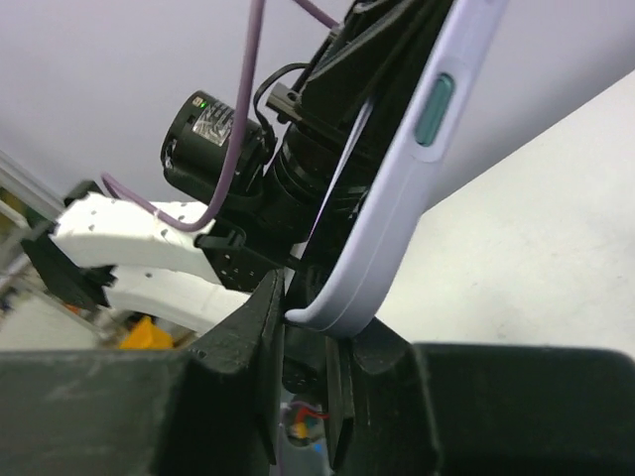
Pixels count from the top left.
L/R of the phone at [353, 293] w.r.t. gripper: Right.
